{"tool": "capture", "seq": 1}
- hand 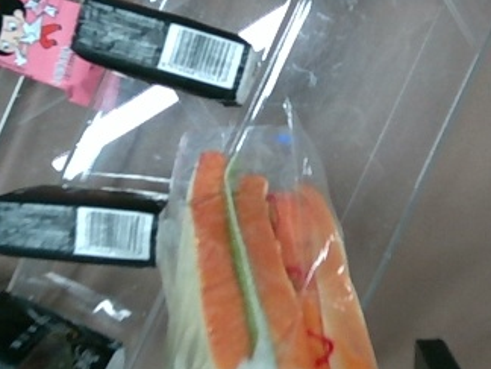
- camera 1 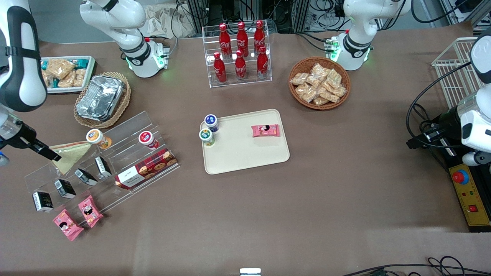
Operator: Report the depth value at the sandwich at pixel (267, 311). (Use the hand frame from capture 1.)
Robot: Around 148mm.
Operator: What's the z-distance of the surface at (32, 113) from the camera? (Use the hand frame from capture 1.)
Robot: Around 401mm.
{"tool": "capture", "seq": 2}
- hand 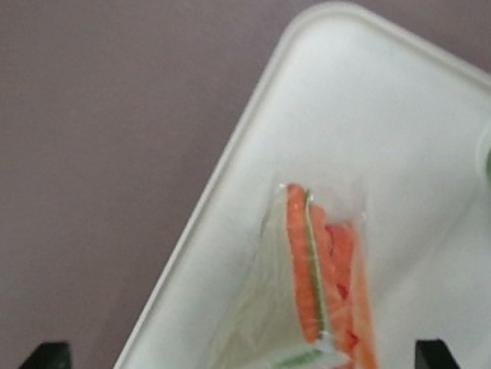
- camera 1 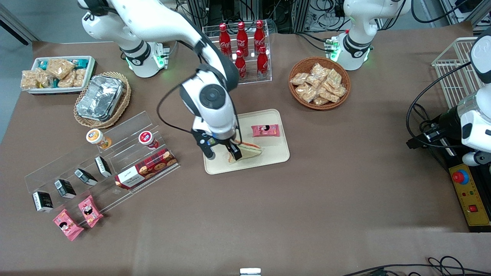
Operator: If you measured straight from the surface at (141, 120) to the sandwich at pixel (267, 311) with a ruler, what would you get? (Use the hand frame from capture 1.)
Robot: Around 265mm.
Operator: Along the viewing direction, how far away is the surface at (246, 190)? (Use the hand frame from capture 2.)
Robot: Around 355mm.
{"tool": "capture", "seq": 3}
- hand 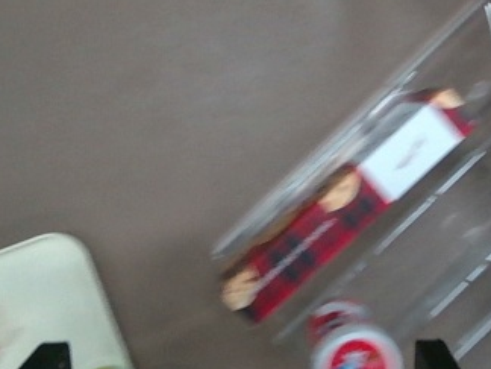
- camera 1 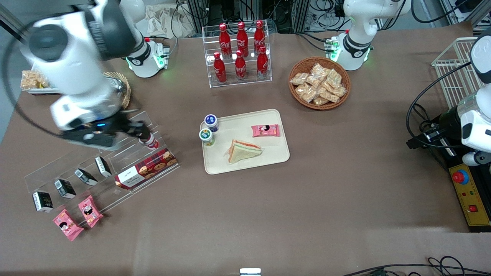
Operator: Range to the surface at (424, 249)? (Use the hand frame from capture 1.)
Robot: Around 379mm.
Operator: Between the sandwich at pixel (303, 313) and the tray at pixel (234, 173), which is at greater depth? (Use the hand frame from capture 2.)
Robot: The tray.
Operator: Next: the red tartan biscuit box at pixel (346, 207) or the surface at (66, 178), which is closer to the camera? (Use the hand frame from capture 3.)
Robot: The red tartan biscuit box at pixel (346, 207).
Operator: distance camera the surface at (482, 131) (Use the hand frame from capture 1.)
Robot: Around 369mm.
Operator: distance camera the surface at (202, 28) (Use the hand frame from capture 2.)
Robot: Around 342mm.
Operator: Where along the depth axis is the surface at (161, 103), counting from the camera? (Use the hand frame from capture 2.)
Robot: Around 354mm.
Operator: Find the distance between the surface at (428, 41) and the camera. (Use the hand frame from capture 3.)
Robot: Around 551mm.
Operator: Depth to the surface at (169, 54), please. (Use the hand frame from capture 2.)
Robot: Around 347mm.
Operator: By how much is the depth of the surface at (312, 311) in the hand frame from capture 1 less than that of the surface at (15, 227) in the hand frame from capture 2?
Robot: 228mm.
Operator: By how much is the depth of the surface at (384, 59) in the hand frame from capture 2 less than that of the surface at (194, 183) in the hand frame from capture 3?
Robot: 234mm.
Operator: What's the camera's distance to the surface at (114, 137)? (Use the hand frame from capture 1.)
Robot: Around 396mm.
